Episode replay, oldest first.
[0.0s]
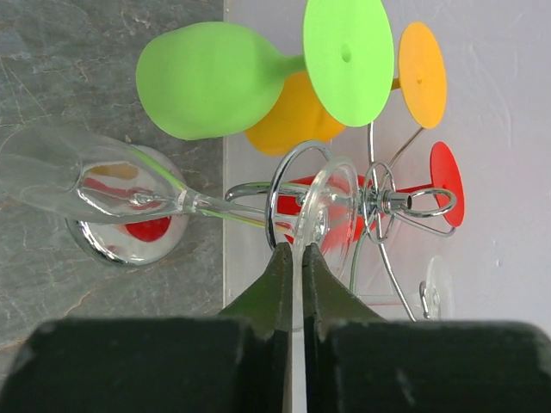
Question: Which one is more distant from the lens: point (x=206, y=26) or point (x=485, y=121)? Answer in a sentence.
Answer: Point (x=485, y=121) is further.

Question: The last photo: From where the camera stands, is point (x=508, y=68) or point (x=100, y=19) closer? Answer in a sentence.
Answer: The closer one is point (x=508, y=68).

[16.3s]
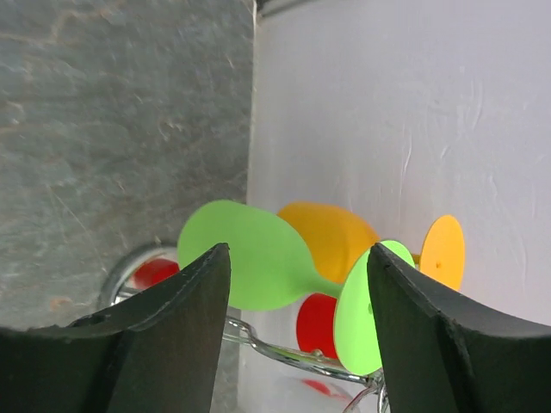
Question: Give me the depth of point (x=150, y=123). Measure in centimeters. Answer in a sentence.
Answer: It's 46.8 centimetres away.

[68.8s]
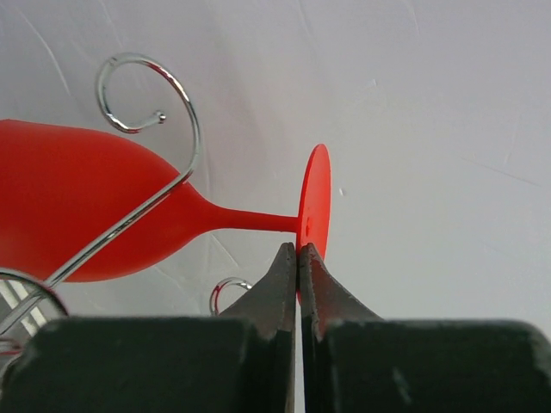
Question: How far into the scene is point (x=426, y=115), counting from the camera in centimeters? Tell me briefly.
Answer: 24.2 centimetres, roughly.

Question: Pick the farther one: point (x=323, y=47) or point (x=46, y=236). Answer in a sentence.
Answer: The farther one is point (x=323, y=47).

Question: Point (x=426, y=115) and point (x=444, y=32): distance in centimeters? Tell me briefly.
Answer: Estimated: 5.1 centimetres.

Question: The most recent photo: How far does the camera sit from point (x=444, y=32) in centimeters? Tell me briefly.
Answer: Depth: 22.0 centimetres.

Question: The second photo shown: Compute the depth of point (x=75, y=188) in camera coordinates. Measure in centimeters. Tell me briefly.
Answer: Estimated at 40.8 centimetres.

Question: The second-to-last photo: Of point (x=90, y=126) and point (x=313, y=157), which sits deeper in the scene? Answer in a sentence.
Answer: The more distant is point (x=313, y=157).

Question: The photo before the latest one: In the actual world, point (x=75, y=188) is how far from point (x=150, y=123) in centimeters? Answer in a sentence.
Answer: They're about 11.7 centimetres apart.

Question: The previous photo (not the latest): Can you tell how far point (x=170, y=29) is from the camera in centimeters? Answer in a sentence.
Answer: Point (x=170, y=29) sits about 48.5 centimetres away.

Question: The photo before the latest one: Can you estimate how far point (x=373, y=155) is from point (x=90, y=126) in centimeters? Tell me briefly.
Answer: Roughly 34.2 centimetres in a straight line.

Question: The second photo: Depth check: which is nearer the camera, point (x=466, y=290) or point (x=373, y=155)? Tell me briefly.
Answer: Looks like point (x=466, y=290).

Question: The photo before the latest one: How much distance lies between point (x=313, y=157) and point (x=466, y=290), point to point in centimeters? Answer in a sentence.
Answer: It's about 27.8 centimetres.

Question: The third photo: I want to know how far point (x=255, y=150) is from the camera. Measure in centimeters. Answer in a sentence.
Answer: Its depth is about 29.4 centimetres.

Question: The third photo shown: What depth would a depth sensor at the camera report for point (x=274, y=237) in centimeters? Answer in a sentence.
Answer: The camera is 32.0 centimetres from point (x=274, y=237).

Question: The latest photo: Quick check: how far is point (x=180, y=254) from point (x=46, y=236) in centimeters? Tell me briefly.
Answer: About 19.4 centimetres, straight-line.

